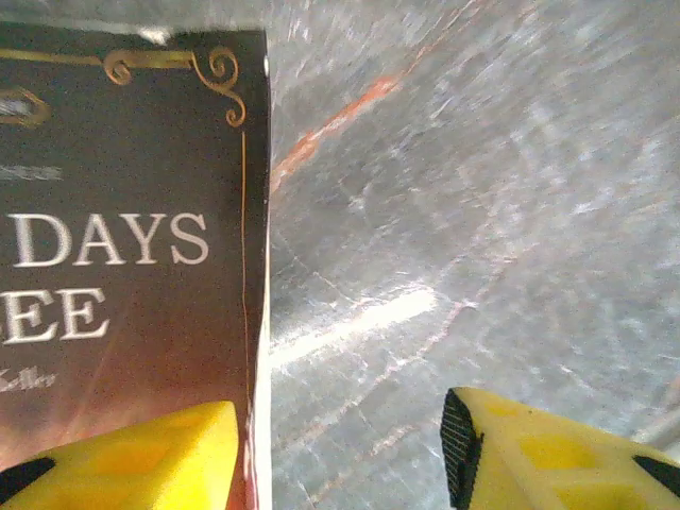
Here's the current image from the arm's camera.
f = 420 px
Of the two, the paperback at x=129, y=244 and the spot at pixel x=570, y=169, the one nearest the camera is the paperback at x=129, y=244.
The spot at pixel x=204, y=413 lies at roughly 3.2 inches from the camera.
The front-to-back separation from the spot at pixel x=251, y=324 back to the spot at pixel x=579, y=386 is 2.6 inches.
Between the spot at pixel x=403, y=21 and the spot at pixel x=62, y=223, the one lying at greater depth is the spot at pixel x=403, y=21.
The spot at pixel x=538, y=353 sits 7.0 inches from the camera.
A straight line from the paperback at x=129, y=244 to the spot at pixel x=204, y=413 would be 2.0 inches long.
